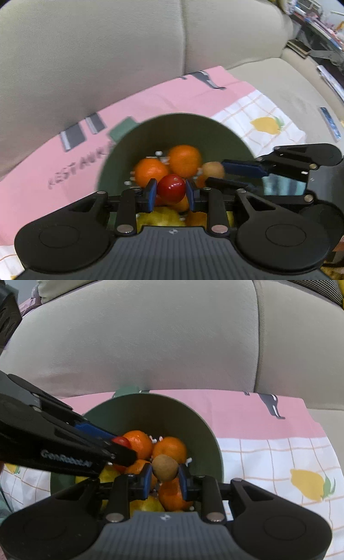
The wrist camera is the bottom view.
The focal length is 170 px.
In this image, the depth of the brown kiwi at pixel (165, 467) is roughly 5.5 inches.
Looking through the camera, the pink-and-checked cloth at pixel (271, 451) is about 8.8 inches away.
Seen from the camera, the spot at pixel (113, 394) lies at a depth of 14.5 inches.
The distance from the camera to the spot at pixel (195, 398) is 12.6 inches.
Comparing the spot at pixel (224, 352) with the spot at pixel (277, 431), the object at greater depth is the spot at pixel (224, 352).
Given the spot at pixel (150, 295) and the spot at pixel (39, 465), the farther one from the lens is the spot at pixel (150, 295).
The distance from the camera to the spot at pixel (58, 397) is 16.3 inches.
